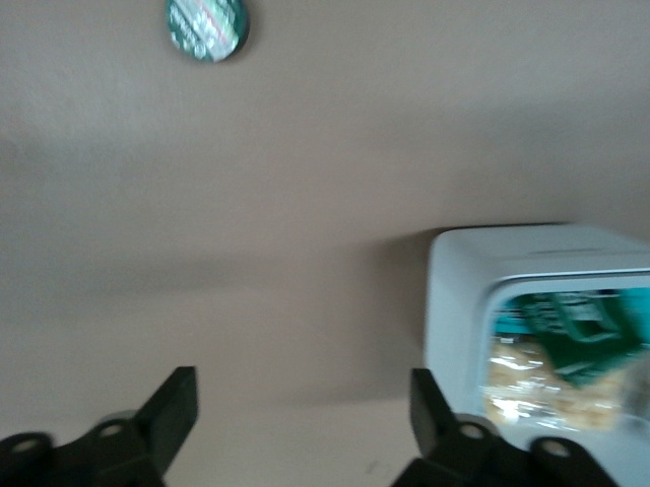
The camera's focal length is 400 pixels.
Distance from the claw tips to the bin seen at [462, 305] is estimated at 5 in.
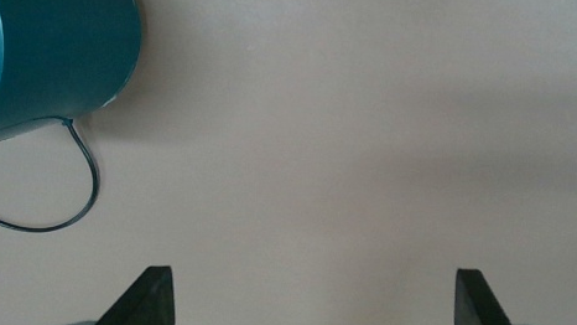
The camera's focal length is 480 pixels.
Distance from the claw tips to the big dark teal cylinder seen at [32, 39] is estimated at 15 in.
